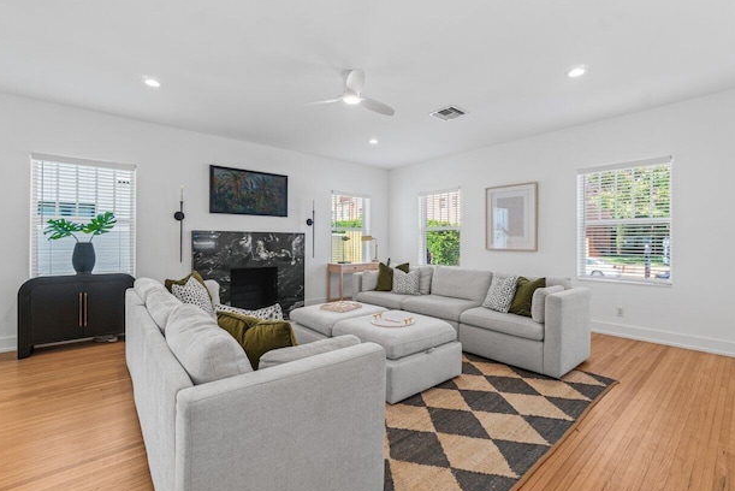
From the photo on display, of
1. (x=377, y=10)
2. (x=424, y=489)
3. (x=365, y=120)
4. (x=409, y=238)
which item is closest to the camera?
(x=424, y=489)

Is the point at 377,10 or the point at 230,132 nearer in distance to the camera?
the point at 377,10

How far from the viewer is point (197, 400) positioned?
1.08 metres

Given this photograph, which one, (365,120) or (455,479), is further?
(365,120)

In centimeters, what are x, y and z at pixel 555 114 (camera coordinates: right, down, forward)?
(223, -155, 409)

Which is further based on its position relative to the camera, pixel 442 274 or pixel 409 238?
pixel 409 238

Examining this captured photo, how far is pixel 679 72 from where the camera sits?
3.06 metres

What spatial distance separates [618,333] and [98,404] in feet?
17.3

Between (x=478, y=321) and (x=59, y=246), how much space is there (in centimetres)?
467

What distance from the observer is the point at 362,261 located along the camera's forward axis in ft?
21.9

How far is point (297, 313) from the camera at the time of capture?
143 inches

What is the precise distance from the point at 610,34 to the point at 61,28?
3892 millimetres

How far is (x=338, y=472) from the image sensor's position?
4.57 feet

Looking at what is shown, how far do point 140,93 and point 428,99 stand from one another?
294cm

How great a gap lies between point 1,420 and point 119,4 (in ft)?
9.20

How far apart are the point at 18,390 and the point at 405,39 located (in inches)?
158

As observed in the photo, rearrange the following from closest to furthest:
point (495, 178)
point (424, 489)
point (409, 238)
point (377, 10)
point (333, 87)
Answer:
point (424, 489) → point (377, 10) → point (333, 87) → point (495, 178) → point (409, 238)

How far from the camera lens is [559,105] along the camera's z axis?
379cm

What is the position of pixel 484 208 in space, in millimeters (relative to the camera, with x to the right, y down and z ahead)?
(1868, -588, 5536)

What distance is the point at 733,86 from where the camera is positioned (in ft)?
11.0

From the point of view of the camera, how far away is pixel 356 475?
4.78ft

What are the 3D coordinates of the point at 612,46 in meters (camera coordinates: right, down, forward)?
(1.87, -1.52, 2.62)

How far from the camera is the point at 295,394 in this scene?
127 centimetres
